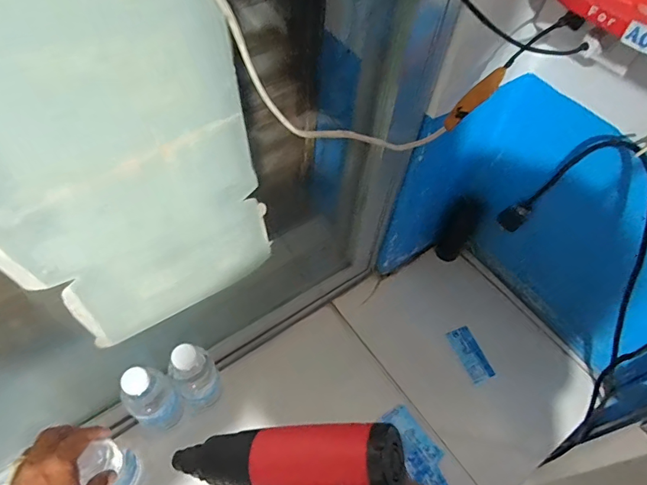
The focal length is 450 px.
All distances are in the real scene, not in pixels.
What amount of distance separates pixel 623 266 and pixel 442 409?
1.175 feet

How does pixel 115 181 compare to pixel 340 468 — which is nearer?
pixel 115 181

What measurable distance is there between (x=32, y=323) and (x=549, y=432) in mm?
762

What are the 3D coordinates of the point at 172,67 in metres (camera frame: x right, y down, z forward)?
(-0.109, -0.127, 0.323)

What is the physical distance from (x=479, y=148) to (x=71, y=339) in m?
0.640

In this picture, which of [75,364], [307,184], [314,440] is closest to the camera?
[314,440]

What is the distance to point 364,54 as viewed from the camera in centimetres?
59.0

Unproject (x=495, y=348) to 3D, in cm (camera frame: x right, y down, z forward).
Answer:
(30.8, 19.1, 80.4)

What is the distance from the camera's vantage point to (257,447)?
0.461 meters

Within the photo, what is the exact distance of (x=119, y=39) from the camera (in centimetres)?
28.6

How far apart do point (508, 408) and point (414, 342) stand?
0.182 metres

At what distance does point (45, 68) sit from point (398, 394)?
26.03 inches

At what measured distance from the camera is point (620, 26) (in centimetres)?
40.4

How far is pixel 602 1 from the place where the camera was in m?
0.402

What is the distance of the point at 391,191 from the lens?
0.691m

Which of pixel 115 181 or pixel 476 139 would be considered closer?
pixel 115 181

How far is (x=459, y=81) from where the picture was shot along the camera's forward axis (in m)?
0.549

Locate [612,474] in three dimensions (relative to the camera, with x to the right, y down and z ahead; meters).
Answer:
(0.525, 0.420, 0.812)

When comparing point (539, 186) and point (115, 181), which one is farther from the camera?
point (539, 186)

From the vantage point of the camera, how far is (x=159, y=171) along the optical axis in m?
0.387

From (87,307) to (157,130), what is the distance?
22.1 cm

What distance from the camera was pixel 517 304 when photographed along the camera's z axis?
2.811 feet

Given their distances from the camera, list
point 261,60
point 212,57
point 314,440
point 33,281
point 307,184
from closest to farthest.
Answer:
point 212,57
point 33,281
point 314,440
point 261,60
point 307,184
